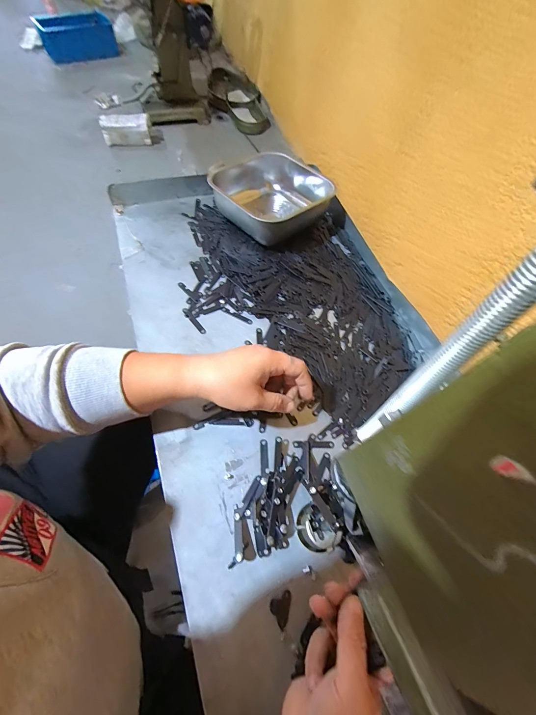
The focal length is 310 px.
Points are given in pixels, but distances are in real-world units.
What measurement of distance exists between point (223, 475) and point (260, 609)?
5.07 inches

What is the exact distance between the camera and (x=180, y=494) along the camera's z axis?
34.0 cm

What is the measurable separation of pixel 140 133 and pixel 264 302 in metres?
2.107

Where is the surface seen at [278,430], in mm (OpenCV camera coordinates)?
(13, 91, 385)

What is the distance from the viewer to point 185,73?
1.999 metres

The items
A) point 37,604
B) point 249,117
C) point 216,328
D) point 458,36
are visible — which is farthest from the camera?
point 249,117

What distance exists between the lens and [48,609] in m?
0.231

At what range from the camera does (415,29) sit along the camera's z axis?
1.142 meters

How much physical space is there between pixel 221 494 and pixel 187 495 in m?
0.037

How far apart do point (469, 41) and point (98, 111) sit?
219.0 centimetres

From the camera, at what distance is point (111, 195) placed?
55.0 cm

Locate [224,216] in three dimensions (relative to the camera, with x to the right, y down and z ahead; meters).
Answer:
(-0.080, -0.258, 0.563)

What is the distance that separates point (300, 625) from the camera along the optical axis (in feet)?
0.970

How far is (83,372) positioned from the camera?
0.951 ft

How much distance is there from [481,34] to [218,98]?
1.727 m

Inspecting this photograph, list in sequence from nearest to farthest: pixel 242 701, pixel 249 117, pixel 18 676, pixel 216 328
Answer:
pixel 18 676, pixel 242 701, pixel 216 328, pixel 249 117

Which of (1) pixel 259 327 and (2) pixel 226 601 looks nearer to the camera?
(2) pixel 226 601

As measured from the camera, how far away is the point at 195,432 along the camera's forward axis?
1.225 feet

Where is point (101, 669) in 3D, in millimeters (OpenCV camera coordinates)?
(-134, 251, 248)

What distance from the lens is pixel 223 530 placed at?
12.85 inches

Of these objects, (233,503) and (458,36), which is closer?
(233,503)

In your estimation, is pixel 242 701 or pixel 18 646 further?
pixel 242 701

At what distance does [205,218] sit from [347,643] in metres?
0.607
